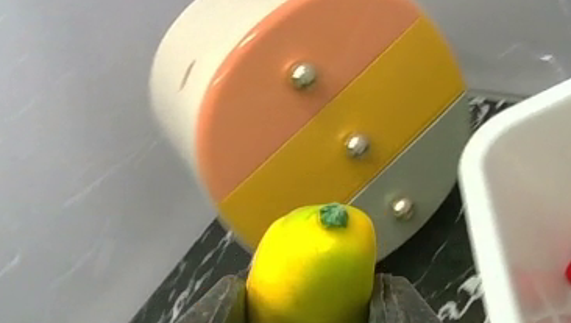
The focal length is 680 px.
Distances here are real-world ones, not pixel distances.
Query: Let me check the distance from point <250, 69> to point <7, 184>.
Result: 38.1 cm.
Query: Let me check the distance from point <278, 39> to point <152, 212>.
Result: 41.1 cm.
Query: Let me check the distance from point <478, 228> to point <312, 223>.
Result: 27.8 cm.
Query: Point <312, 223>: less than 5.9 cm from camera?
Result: No.
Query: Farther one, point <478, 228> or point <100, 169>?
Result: Point <100, 169>.
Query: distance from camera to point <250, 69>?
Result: 48.9 cm.
